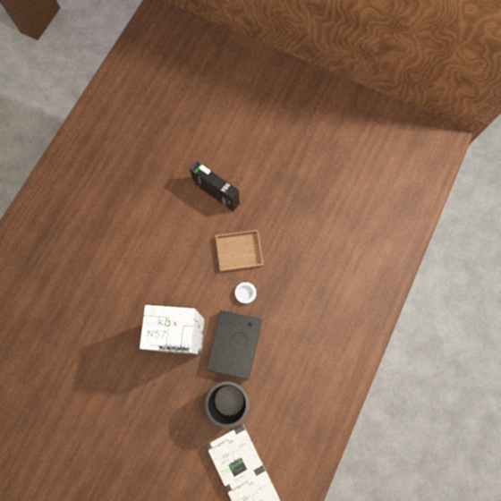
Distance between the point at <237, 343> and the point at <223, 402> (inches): 3.5 inches
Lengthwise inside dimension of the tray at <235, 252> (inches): 2.6 inches
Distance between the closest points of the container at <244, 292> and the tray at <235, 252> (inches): 1.0 inches
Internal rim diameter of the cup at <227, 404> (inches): 2.0 inches
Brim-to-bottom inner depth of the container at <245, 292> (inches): 0.4 inches
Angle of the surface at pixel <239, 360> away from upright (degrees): 90°
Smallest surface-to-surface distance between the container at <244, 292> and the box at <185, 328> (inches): 2.4 inches
